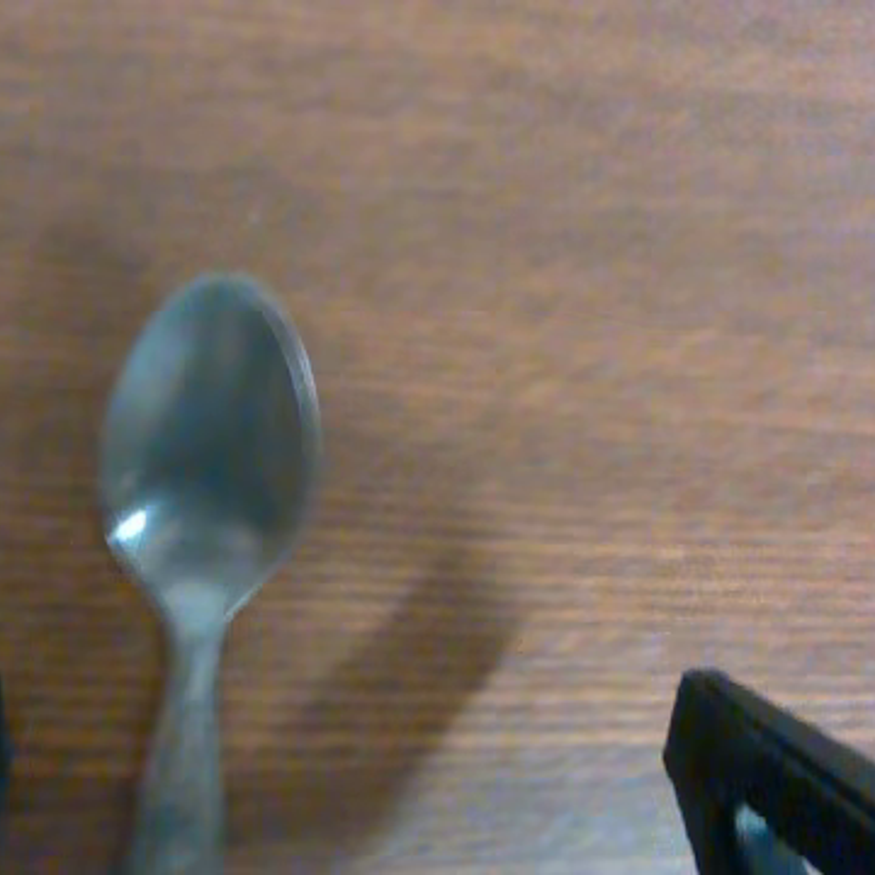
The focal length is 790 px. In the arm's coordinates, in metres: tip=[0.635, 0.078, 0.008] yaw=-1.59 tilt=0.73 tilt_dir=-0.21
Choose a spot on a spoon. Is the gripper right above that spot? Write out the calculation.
Spoon: at (207, 477)
Going straight down, the gripper lands at: (317, 709)
Offset right in the picture: about -0.017 m
Offset up in the picture: about 0.032 m
Picture right, in the arm's axes = (cos(yaw), sin(yaw)) = (cos(-1.59), sin(-1.59)) = (-0.019, -1.000)
Picture up, in the arm's axes = (-sin(yaw), cos(yaw)) = (1.000, -0.019)
Move = offset right * picture right + offset up * picture up = -0.017 * (-0.019, -1.000) + 0.032 * (1.000, -0.019) = (0.032, 0.016) m
Goal = tip + move = (0.635, 0.078) + (0.032, 0.016) = (0.667, 0.094) m
Length of the move = sqrt(0.032^2 + 0.016^2) = 0.036 m
Lined up (within 0.02 m)? 0.036 >= 0.02, so no
